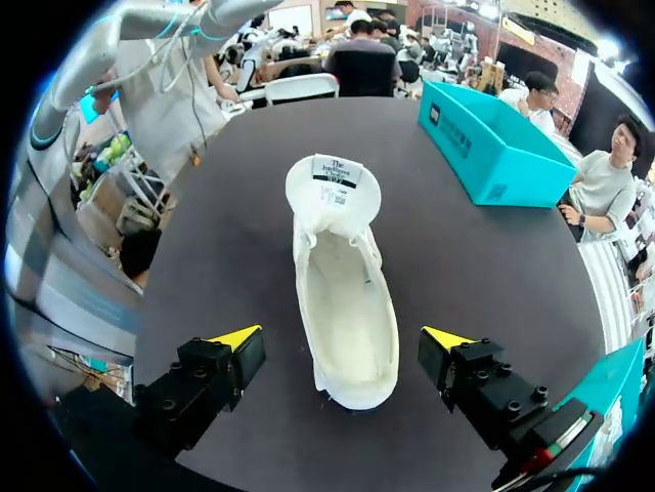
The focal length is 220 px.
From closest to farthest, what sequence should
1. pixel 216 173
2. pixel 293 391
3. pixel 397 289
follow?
1. pixel 293 391
2. pixel 397 289
3. pixel 216 173

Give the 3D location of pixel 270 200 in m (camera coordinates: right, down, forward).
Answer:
(-0.129, -0.094, 0.369)

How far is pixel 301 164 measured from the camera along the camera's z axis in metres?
0.15

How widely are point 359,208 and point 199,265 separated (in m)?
0.29

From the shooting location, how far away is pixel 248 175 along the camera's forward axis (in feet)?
1.36

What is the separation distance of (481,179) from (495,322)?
24.3 centimetres

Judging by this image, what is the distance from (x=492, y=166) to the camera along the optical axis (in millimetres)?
273

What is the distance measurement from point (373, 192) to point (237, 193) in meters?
0.34

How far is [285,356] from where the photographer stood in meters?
0.23

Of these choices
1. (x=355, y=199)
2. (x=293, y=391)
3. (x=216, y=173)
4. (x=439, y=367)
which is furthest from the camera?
(x=216, y=173)

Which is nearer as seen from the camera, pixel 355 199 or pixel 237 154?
pixel 355 199

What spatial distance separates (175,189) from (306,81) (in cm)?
86.4

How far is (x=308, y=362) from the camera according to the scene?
0.23 metres

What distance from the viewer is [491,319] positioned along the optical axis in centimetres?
24.0

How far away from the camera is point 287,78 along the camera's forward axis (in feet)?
2.83

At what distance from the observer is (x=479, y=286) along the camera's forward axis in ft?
0.88

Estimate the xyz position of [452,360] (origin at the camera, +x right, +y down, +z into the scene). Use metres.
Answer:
(0.043, 0.042, 0.069)

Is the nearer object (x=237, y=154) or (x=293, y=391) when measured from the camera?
(x=293, y=391)

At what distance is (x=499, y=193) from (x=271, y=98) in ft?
4.15

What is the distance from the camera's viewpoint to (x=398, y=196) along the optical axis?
361 millimetres

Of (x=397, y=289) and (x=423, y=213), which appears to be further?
(x=423, y=213)

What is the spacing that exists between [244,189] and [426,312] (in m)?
0.39

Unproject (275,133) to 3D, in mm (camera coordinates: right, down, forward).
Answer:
(-182, -327, 512)
